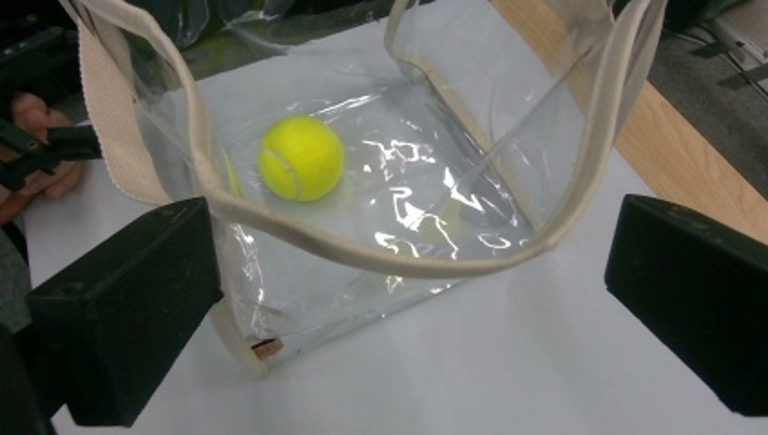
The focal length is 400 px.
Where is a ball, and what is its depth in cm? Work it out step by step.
Position in the image: (301, 156)
Endpoints: (258, 158), (343, 158)
Apparent size = 343 − 258 = 85 px
True size ≈ 6.6 cm
Depth = focal length × true size ÷ apparent size = 400 × 6.6 ÷ 85 = 31.1 cm
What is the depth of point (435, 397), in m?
0.276
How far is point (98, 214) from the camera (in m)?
0.336
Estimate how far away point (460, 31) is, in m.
0.416
